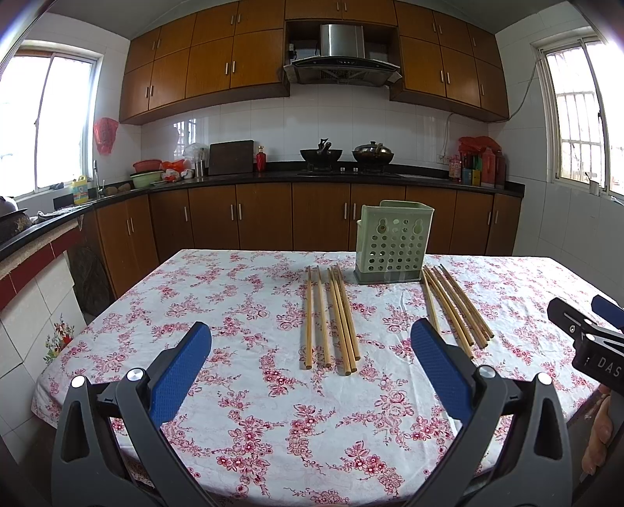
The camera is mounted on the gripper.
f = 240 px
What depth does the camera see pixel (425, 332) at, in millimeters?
94 millimeters
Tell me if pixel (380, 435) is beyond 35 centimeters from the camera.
No
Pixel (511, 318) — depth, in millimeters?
292 millimeters
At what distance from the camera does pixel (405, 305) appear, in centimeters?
35.6 centimeters
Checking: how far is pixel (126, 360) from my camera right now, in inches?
8.4 inches
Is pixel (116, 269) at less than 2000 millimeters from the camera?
Yes
